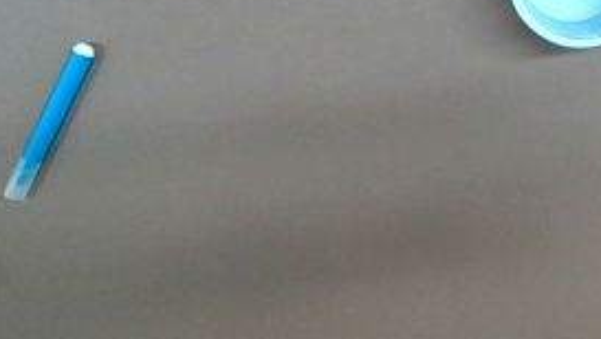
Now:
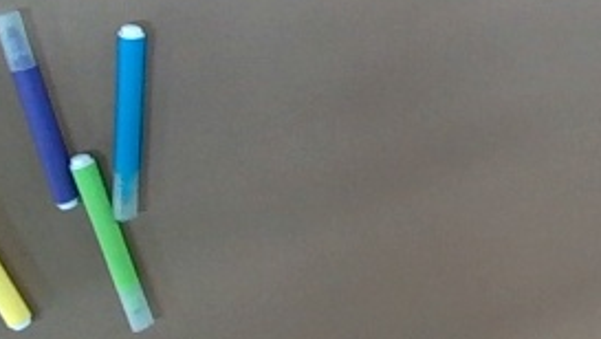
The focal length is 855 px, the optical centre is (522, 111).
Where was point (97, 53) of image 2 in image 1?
[49, 58]
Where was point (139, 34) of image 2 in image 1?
[90, 53]
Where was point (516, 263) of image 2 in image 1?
out of view
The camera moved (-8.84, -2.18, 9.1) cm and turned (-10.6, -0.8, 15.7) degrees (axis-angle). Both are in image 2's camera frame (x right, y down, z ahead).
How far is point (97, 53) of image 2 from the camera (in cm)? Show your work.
In image 1: (49, 58)
Lens distortion: small
Without the rotation = (49, 58) rotated by (10.6, 0.8, -15.7) degrees = (39, 30)
Shift in x = 39 - 97 = -58 px
Pixels from centre = 39 - 522 = -483 px
Depth = (focal length * move right - pixels from centre * move ahead) / shift = (855 * (-8.84) - (-483) * 9.1) / (-58) = (-7558.2 - (-4395.3)) / (-58) = -3162.9 / (-58) = 54.5 cm
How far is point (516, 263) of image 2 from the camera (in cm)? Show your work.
In image 1: out of view, so can't triangulate
Depth ~ 60.2 cm
